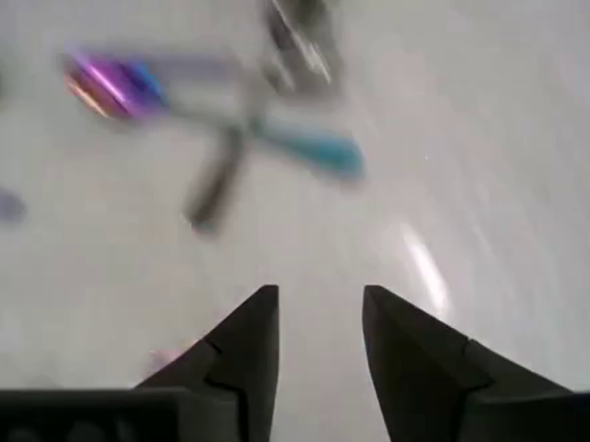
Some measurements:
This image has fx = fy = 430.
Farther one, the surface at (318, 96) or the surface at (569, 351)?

The surface at (318, 96)

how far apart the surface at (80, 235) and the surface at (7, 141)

9.2 centimeters

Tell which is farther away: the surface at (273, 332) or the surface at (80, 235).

The surface at (80, 235)

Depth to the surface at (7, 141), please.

27.6 centimeters

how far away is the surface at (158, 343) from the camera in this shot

22.3 centimeters

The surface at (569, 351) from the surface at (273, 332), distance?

17.1 centimeters

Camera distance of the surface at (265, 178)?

24.0 centimeters

